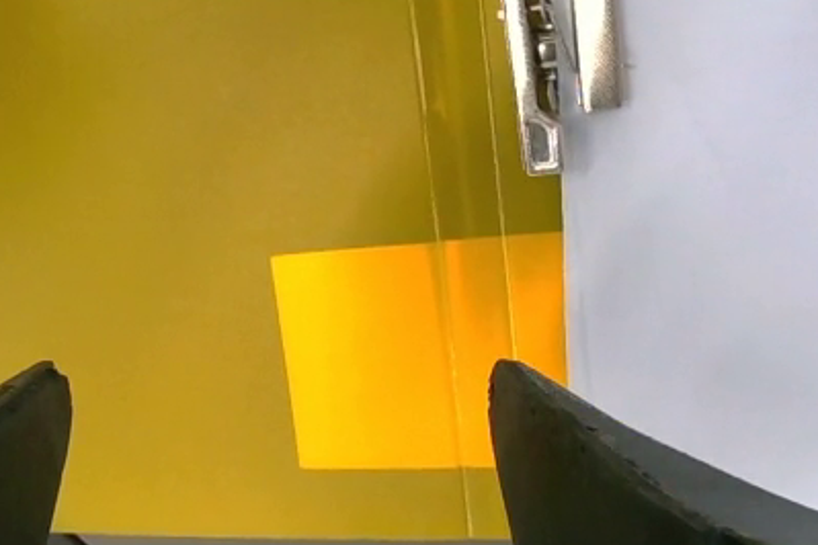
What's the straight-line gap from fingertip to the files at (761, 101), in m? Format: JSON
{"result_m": 0.139}
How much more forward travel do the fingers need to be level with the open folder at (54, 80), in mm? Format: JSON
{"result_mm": 141}
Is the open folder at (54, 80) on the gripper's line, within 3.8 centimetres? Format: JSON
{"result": false}
